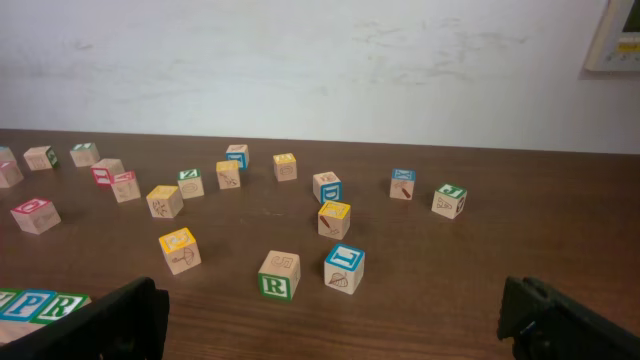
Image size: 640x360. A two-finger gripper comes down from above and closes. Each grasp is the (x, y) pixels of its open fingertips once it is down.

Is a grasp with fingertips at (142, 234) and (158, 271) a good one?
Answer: No

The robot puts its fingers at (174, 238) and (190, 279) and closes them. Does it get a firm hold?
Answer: Yes

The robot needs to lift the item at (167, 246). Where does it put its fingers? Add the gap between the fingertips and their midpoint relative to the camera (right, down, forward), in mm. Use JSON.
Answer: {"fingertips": [[156, 268], [205, 247]], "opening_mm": 52, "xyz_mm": [-145, 84, 346]}

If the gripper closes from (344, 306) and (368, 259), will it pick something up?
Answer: Yes

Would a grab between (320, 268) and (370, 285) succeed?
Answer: Yes

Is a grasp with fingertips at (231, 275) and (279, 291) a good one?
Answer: No

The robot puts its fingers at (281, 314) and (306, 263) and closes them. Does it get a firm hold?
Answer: Yes

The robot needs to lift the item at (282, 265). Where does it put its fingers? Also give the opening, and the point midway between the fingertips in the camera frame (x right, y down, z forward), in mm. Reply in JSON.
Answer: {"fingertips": [[256, 278], [307, 288]], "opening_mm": 53, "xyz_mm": [-34, 100, 312]}

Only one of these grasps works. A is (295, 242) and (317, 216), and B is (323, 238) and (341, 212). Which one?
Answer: B

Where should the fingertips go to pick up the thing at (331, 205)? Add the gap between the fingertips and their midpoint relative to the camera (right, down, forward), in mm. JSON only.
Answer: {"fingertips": [[314, 220], [355, 230]], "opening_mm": 53, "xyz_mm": [21, 56, 395]}

